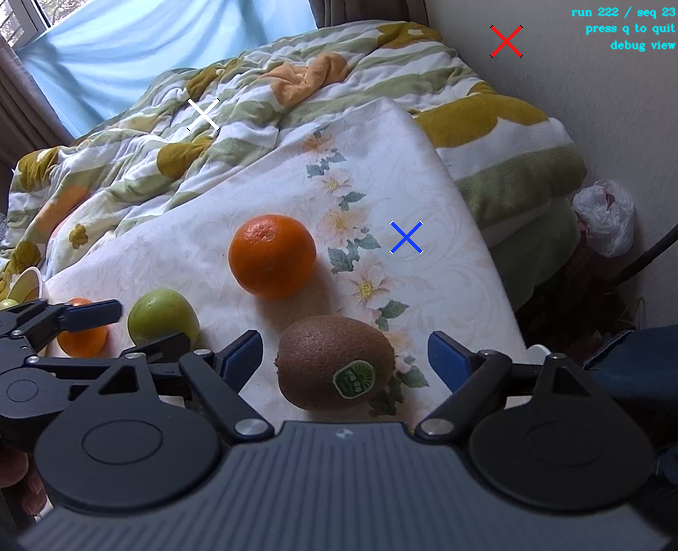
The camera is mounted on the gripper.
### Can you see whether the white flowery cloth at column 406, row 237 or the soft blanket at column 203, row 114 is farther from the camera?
the soft blanket

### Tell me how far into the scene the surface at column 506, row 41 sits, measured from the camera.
589 mm

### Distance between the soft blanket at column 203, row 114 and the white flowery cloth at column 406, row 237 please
790 mm

